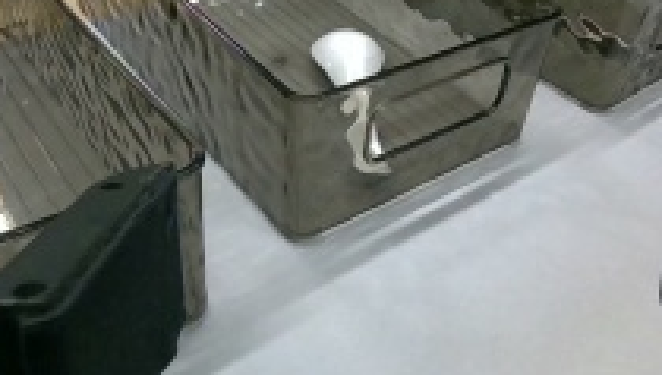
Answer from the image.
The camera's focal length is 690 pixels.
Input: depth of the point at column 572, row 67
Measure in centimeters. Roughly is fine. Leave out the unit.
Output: 39
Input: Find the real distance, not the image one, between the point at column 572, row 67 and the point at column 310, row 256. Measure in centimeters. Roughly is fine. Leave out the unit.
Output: 20
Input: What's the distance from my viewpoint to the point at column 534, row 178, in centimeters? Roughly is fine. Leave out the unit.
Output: 34
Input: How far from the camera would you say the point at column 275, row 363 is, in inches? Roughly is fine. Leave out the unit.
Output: 10
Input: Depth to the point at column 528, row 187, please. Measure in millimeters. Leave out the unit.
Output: 336
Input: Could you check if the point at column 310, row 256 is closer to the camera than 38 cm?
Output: yep
